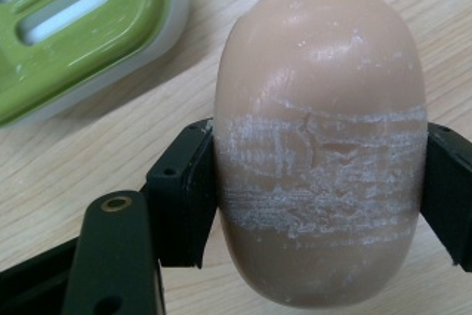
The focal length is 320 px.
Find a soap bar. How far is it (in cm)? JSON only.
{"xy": [320, 107], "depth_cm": 6.4}
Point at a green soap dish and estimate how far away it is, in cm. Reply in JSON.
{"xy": [74, 19], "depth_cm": 12.3}
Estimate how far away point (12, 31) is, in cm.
12.2
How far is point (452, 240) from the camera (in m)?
0.07
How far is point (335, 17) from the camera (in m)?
0.07
